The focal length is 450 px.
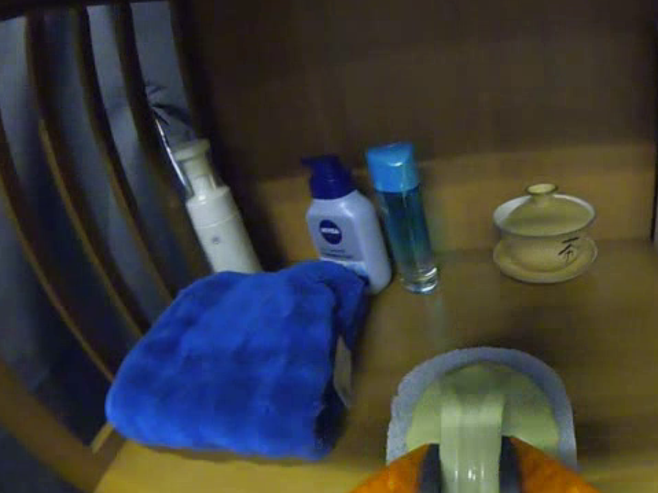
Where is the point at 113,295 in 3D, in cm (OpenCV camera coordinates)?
(-17.9, 4.1, 33.5)

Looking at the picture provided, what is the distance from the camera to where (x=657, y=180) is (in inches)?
13.21

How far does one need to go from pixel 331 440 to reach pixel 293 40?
392 mm

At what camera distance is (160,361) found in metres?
0.295

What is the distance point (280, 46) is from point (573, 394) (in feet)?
1.401

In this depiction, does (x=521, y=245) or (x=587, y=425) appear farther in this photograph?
(x=521, y=245)

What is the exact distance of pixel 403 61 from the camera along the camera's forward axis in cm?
37.6

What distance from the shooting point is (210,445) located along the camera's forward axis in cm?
24.6

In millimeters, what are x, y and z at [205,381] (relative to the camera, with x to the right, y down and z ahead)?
(-83, 93, 268)

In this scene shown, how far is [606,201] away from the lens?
0.374 m

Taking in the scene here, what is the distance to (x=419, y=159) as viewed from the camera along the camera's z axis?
0.422m

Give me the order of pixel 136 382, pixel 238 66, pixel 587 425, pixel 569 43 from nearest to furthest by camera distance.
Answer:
pixel 587 425 < pixel 136 382 < pixel 569 43 < pixel 238 66

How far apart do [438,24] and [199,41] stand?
25.2 cm

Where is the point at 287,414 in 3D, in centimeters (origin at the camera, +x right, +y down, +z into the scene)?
(-2.8, 10.4, 23.4)

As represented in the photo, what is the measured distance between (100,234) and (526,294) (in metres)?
0.358

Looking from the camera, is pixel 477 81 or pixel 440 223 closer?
pixel 477 81

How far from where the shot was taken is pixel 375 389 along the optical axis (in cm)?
30.0

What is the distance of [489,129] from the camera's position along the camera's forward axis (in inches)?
15.04

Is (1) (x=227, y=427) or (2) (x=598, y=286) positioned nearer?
(1) (x=227, y=427)

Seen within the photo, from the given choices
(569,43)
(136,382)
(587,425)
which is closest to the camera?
(587,425)

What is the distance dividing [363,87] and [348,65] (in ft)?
0.096

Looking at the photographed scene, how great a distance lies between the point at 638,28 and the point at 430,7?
0.608ft

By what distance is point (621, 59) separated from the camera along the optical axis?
0.300 meters
